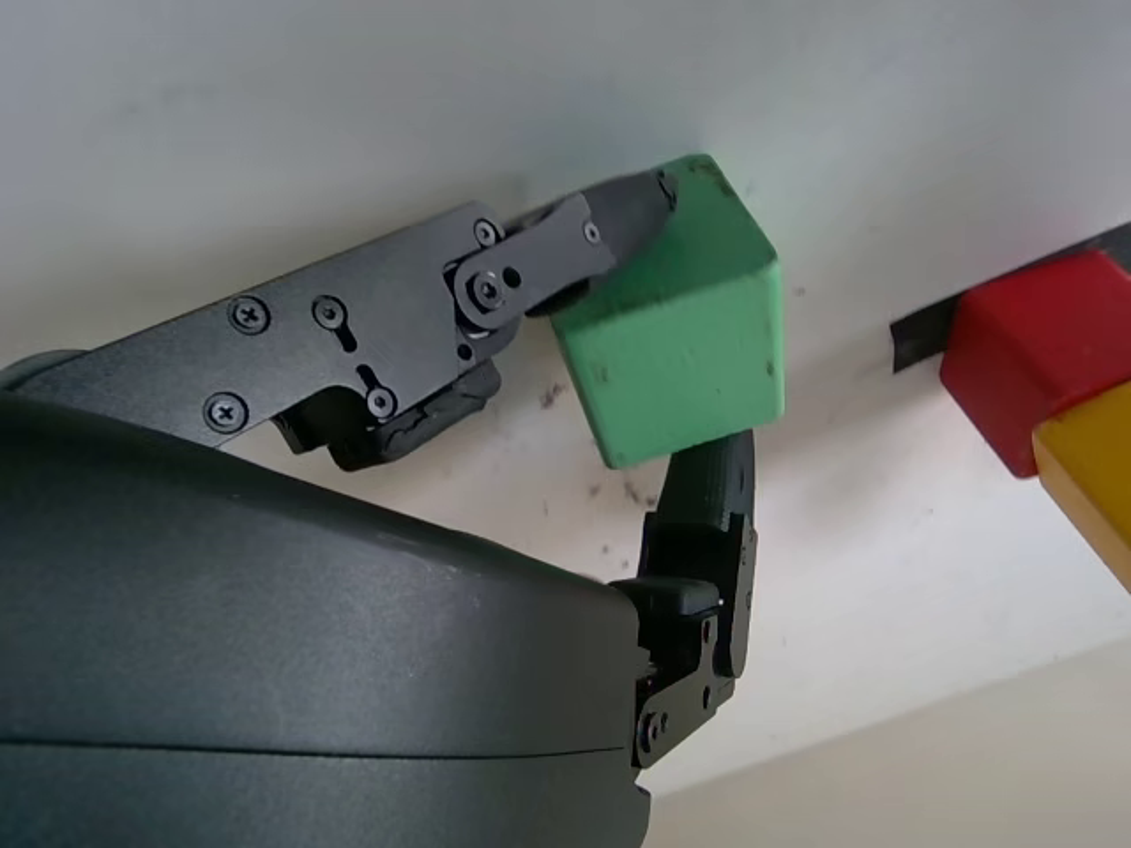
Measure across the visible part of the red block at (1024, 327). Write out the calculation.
True size ≈ 4.8 cm
Opposite edges: (982, 284), (1092, 397)
Apparent size = √((1092 − 982)² + (397 − 284)²) = 158 px
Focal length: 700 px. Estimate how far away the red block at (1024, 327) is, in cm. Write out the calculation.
Distance = focal length × true size / apparent size = 700 × 4.8 / 158 = 21.3 cm
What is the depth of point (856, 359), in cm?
23.4
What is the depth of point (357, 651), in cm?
5.8
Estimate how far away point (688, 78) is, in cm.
14.9
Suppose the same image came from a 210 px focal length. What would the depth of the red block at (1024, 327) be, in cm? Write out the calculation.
Distance = focal length × true size / apparent size = 210 × 4.8 / 158 = 6.4 cm
